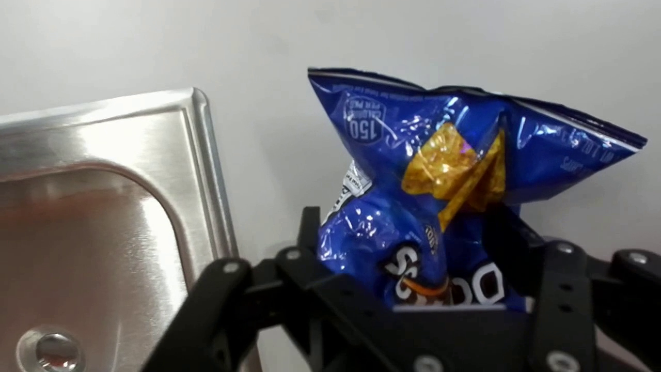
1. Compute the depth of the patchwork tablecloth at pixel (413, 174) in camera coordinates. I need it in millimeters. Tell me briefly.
I can't spot any patchwork tablecloth.
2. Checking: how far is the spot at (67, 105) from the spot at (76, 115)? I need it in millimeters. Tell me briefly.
The Euclidean distance from the spot at (67, 105) to the spot at (76, 115) measures 9 millimeters.
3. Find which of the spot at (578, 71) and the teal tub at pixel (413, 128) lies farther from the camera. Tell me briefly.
I don't see any teal tub in this image.
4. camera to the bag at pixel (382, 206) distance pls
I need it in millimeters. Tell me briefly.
The bag at pixel (382, 206) is at a depth of 166 millimeters.
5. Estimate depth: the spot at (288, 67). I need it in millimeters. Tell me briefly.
Measured from the camera, the spot at (288, 67) is 204 millimeters away.
